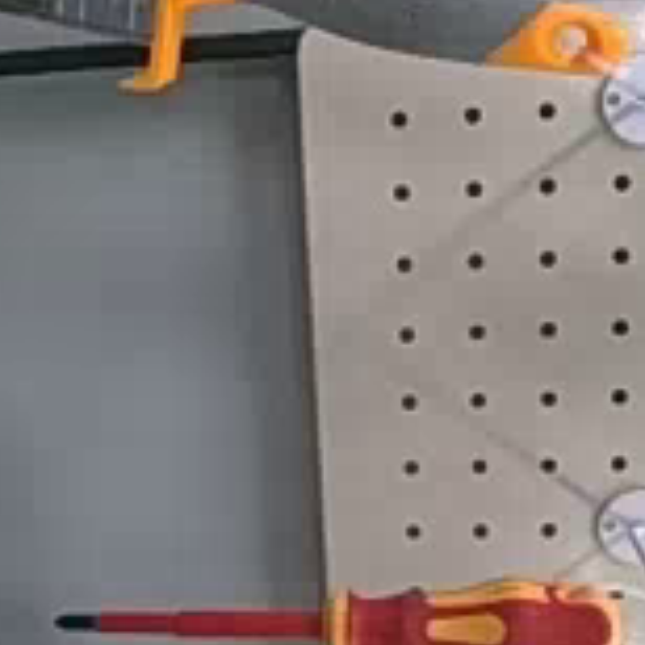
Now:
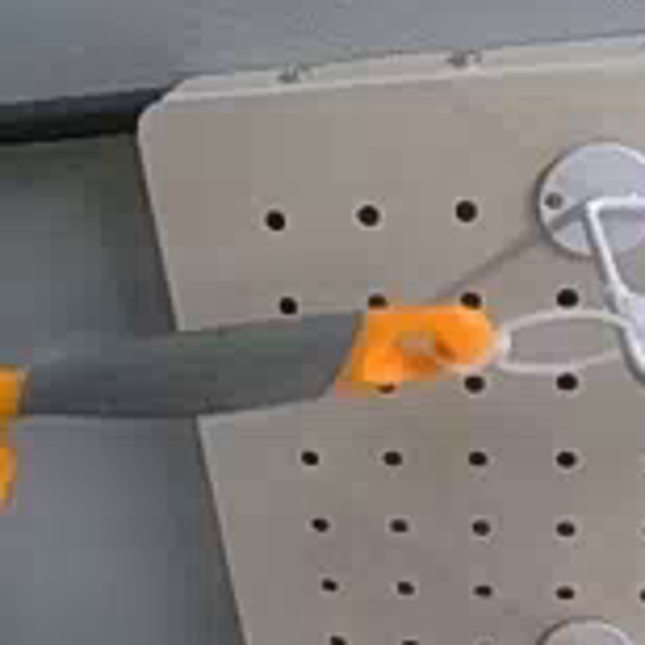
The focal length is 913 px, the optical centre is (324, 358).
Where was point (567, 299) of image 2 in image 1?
[621, 183]
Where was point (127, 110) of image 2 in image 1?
[289, 35]
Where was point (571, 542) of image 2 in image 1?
[624, 409]
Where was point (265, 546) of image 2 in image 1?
[357, 428]
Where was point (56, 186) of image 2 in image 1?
[203, 118]
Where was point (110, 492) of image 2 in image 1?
[202, 409]
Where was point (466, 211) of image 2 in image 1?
[547, 112]
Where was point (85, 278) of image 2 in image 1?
[214, 199]
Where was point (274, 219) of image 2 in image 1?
[396, 121]
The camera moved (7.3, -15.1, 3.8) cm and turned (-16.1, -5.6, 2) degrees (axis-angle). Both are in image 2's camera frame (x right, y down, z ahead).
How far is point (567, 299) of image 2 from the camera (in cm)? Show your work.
Match in image 1: (621, 183)
Lens distortion: small
Corrected for the turn = (621, 183) rotated by (16.1, 5.6, -2) degrees = (750, -134)
Parallax in y = -134 − 299 = -433 px
Pixels from centre = -134 − 358 = -492 px
Depth = (focal length × move down − pixels from centre × move ahead) / parallax = (913 × (-15.1) − (-492) × 3.8) / (-433) = (-13786.3 − (-1869.6)) / (-433) = -11916.7 / (-433) = 27.5 cm
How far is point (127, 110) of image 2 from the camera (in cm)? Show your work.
Match in image 1: (289, 35)
Lens distortion: small
Corrected for the turn = (289, 35) rotated by (16.1, 5.6, -2) degrees = (362, -295)
Parallax in y = -295 − 110 = -405 px
Pixels from centre = -295 − 358 = -653 px
Depth = (focal length × move down − pixels from centre × move ahead) / parallax = (913 × (-15.1) − (-653) × 3.8) / (-405) = (-13786.3 − (-2481.4)) / (-405) = -11304.9 / (-405) = 27.9 cm
